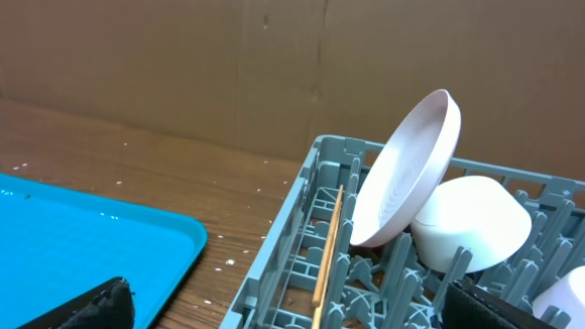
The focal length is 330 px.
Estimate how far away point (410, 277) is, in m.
0.24
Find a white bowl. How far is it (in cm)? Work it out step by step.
Pixel: (473, 217)
Edge pixels: (429, 266), (505, 190)
Apparent size = √((505 - 429)² + (266 - 190)²) = 107 px
True size ≈ 10.8 cm
Distance = focal length × true size / apparent size = 330 × 10.8 / 107 = 33.3 cm
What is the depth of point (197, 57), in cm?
63.1
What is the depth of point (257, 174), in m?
0.59
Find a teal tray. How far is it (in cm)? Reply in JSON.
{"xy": [59, 238], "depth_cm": 37.4}
